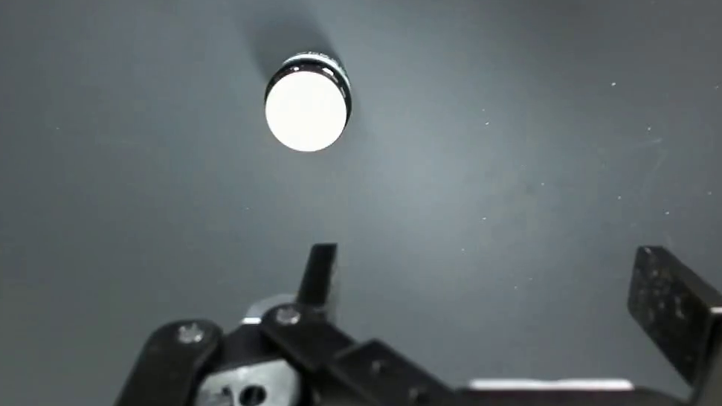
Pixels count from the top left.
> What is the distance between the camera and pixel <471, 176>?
0.520m.
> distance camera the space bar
Not in the image.
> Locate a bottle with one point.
<306, 111>
